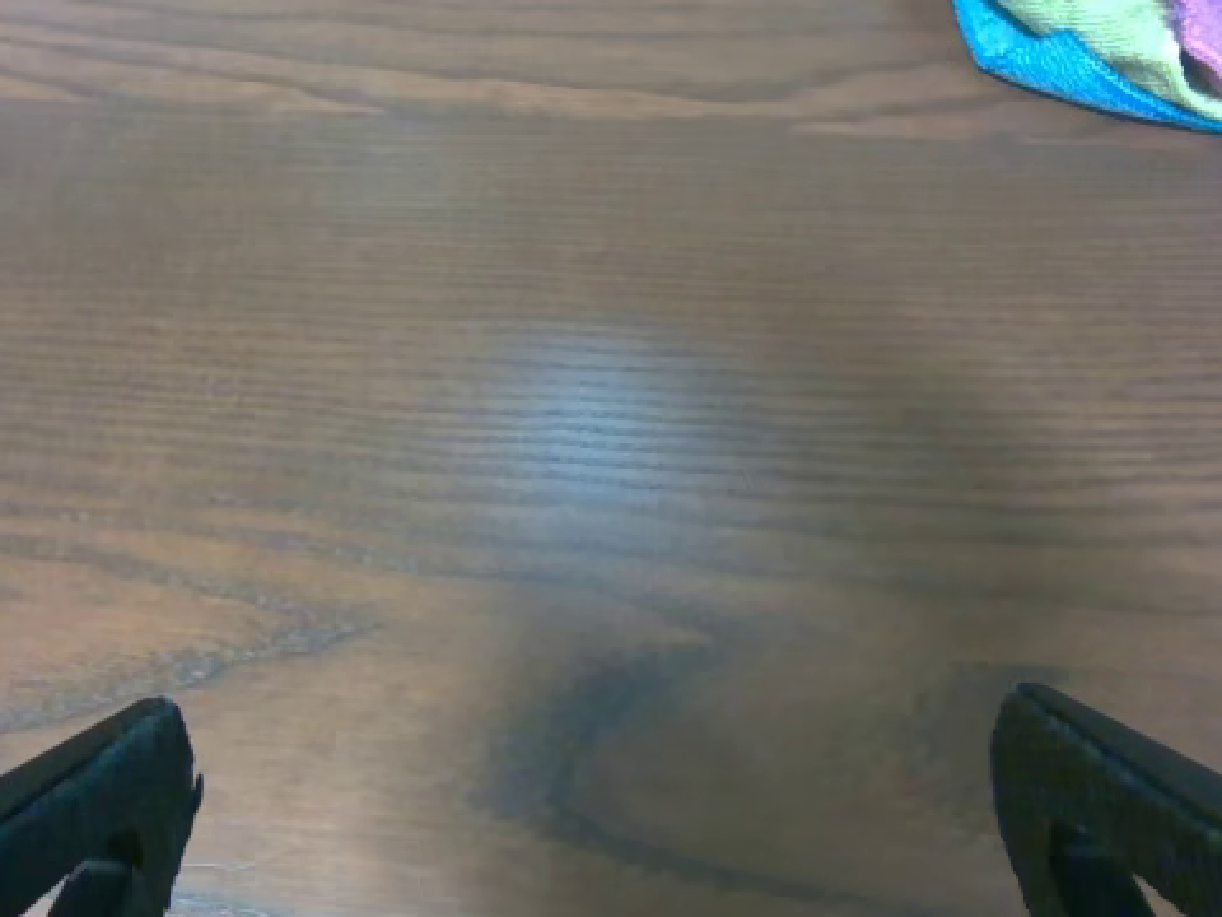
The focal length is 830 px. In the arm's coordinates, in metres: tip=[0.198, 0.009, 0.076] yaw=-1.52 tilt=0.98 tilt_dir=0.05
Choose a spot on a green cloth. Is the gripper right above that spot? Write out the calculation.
Green cloth: pixel (1149, 62)
Spot straight below the gripper: (571, 848)
Gap right in the picture: about 0.183 m
Gap up in the picture: about 0.225 m
Picture right, in the arm's axes = (cos(yaw), sin(yaw)) = (cos(-1.52), sin(-1.52)) = (0.051, -0.999)
Picture up, in the arm's axes = (-sin(yaw), cos(yaw)) = (0.999, 0.051)
Move = gap right * picture right + gap up * picture up = 0.183 * (0.051, -0.999) + 0.225 * (0.999, 0.051) = (0.234, -0.171) m
New position = tip + move = (0.198, 0.009) + (0.234, -0.171) = (0.432, -0.162) m
Length of the move = sqrt(0.234^2 + (-0.171)^2) = 0.290 m
Lined up (within 0.02 m)? 0.290 >= 0.02, so no
